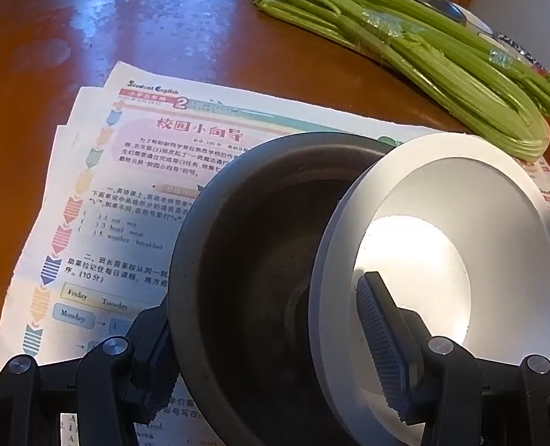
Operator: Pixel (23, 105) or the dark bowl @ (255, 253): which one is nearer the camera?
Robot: dark bowl @ (255, 253)
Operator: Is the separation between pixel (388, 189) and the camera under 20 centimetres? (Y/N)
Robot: Y
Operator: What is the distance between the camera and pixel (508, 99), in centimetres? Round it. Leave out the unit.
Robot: 32
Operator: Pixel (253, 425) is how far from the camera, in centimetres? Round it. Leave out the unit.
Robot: 9
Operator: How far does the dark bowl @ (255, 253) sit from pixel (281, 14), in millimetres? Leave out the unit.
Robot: 347
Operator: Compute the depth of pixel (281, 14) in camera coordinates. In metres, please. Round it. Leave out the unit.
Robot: 0.35
